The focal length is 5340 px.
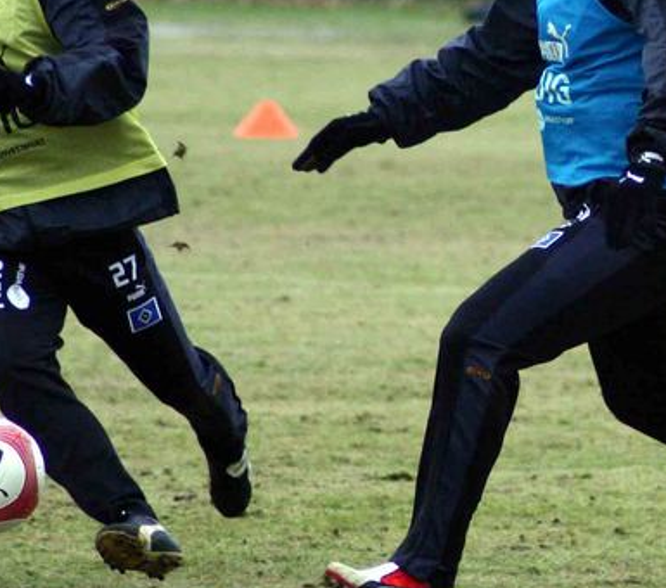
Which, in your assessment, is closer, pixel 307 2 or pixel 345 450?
pixel 345 450

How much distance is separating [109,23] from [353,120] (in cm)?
62

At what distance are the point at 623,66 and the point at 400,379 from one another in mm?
6478

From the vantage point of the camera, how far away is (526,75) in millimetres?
12042

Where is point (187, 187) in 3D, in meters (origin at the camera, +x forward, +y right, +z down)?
(27.24, -0.74, -0.54)

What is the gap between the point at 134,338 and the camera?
12.8 metres

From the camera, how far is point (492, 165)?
97.3 ft

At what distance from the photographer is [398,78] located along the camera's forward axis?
12226 millimetres

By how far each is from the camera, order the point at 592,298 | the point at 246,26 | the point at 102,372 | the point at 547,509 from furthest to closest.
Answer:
the point at 246,26 → the point at 102,372 → the point at 547,509 → the point at 592,298

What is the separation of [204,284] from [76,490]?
943cm

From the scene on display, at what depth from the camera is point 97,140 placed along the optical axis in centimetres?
1246

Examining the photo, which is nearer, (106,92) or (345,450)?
(106,92)

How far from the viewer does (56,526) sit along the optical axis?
44.9 feet

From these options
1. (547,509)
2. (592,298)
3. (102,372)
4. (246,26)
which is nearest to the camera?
(592,298)

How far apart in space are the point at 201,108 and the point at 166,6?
22.3 m

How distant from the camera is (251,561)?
1287cm

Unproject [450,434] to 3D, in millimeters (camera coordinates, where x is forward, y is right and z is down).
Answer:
(11295, 249, 298)

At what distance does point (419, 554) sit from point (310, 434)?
4722mm

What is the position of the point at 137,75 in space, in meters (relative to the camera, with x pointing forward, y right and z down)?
(12.13, -0.44, -0.50)

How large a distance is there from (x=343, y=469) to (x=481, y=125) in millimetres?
18978

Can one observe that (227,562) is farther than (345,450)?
No

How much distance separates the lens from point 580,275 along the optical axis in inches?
441

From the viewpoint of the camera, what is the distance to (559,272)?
36.8 ft
